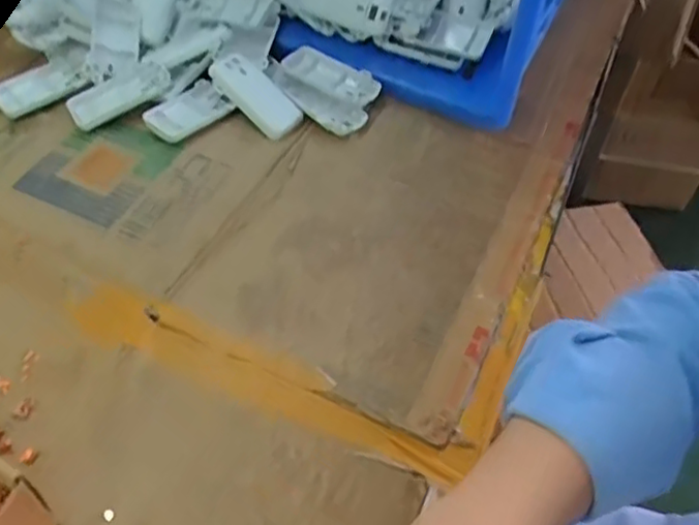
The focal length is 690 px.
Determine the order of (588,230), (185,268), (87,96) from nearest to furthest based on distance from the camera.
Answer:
1. (185,268)
2. (87,96)
3. (588,230)

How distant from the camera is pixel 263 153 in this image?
0.61 m

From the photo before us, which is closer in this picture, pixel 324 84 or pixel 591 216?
pixel 324 84

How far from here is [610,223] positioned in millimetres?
1141

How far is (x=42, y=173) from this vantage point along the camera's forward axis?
57.5 cm

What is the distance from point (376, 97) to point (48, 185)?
297 mm

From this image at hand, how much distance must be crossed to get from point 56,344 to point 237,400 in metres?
0.14

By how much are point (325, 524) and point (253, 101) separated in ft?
1.22

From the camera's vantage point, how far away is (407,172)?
59.3 centimetres

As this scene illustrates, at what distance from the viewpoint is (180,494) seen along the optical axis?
0.42 m

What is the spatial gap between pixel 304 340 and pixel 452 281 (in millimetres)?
124

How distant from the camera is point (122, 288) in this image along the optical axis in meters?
0.51

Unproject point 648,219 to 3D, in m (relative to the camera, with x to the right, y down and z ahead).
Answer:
(0.707, -0.101, 1.632)

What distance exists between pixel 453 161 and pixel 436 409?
0.779 feet

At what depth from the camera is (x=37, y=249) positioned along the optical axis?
0.53 metres

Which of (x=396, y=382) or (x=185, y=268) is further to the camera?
(x=185, y=268)

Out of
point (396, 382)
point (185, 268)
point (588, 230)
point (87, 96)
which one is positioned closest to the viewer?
point (396, 382)

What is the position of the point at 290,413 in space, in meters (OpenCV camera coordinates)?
(-0.040, 0.101, 0.462)

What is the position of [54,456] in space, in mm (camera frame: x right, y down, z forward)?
(-187, 123, 438)

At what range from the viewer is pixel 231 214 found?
55.8 cm

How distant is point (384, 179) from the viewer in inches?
23.28

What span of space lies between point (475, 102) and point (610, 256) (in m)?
0.60
